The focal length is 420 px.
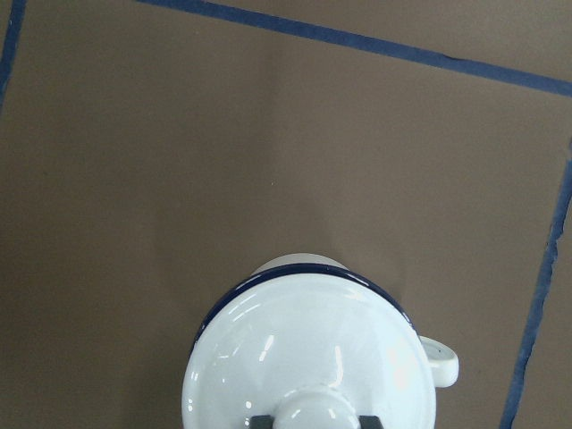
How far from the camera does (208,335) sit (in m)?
0.163

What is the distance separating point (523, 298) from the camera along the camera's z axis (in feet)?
0.922

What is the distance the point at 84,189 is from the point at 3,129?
7.1cm

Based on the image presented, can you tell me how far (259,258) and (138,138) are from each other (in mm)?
117

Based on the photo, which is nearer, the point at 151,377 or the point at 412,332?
the point at 412,332

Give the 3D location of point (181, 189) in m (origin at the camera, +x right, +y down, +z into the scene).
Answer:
(-0.072, -0.019, 0.285)

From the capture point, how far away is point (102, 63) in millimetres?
284

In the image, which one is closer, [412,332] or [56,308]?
[412,332]

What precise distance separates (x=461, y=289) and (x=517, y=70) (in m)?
0.151

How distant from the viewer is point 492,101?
0.278m

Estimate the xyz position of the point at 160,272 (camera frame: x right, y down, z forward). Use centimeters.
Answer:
(-8.7, 3.8, 28.6)

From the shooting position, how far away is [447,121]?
0.916 ft

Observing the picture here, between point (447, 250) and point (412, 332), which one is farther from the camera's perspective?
point (447, 250)

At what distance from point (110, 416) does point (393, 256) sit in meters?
0.226

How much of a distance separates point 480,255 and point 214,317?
197 mm

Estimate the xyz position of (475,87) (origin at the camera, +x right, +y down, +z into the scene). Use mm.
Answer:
(127, -87, 278)

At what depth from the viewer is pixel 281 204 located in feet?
0.930

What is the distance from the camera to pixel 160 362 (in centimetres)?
28.8

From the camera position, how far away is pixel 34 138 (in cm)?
28.7

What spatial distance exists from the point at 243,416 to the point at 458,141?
22.0 centimetres

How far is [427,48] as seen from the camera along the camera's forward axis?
10.96 inches
